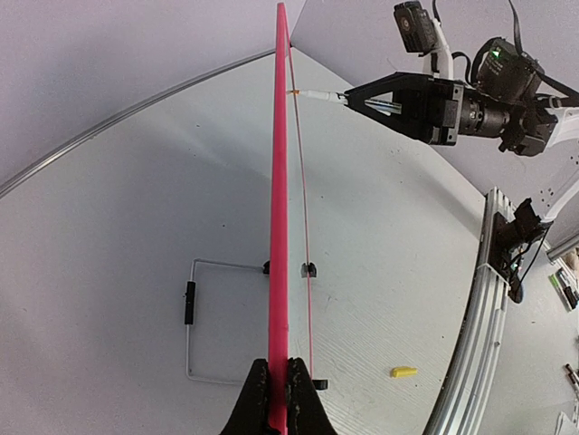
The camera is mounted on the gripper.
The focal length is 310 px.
Which of point (x=498, y=106) and point (x=524, y=209) is at the front, depth-wise?

Point (x=498, y=106).

How far away from the viewer does point (x=82, y=325) sit? Round it.

~30 cm.

camera to point (x=449, y=33) distance pls
Round it.

~59 cm.

Out of point (x=374, y=403) and point (x=244, y=90), which one is the farther away?

Point (x=244, y=90).

the depth at point (x=406, y=392)? Round it.

~38 cm.

Can you estimate how far point (x=449, y=33) is from point (x=82, y=325)? Round it.

~91 cm.

